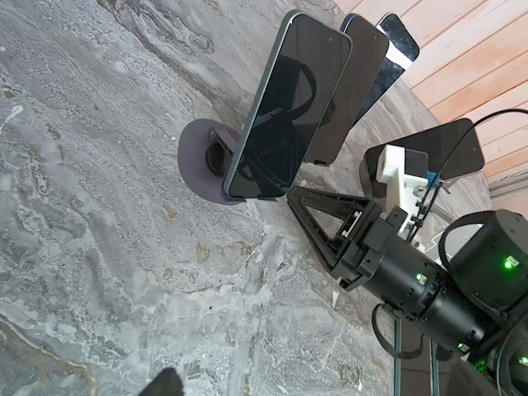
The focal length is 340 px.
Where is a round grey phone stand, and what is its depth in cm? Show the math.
Position in the image: (208, 139)
Edges: (206, 119), (212, 202)
Apparent size = sqrt((212 - 206)^2 + (202 - 119)^2) = 83 px
Physical size ≈ 8.1 cm
Depth = focal length * physical size / apparent size = 340 * 8.1 / 83 = 33.2 cm
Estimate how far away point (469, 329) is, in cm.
28.5
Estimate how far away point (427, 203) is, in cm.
36.1
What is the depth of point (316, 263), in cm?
39.0
